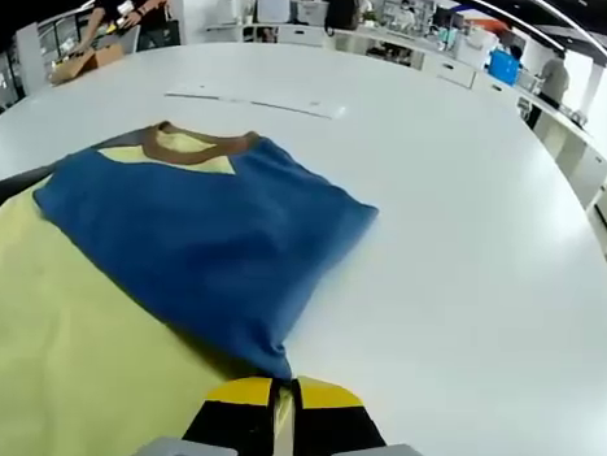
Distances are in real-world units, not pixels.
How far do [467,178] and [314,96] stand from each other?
24.6 cm

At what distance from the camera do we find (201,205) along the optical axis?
0.179 meters

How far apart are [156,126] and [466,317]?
0.356 meters

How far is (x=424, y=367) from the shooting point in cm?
12.3

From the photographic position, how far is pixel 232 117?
31.3 centimetres

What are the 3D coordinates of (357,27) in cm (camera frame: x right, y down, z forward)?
(47.3, -163.8, 178.1)

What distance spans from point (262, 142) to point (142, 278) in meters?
0.165

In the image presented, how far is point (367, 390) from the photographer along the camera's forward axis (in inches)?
4.51

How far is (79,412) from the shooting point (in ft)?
0.263

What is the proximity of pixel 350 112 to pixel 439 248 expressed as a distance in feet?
0.785

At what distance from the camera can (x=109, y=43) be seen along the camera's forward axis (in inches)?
37.89

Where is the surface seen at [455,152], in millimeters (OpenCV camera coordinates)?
(195, -98, 303)

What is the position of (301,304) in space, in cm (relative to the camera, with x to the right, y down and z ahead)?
(-0.1, 3.9, 13.7)

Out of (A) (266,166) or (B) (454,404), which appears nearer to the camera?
(B) (454,404)

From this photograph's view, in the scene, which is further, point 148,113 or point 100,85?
point 100,85

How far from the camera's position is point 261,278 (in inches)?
5.54

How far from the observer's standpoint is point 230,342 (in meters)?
0.117

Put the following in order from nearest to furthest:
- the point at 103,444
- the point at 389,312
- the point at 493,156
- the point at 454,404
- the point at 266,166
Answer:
the point at 103,444 → the point at 454,404 → the point at 389,312 → the point at 266,166 → the point at 493,156

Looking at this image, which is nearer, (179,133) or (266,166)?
(266,166)

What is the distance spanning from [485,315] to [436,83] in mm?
669

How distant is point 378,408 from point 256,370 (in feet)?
0.204

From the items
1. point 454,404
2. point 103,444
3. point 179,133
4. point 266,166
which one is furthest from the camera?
point 179,133

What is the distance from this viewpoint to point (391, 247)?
182mm
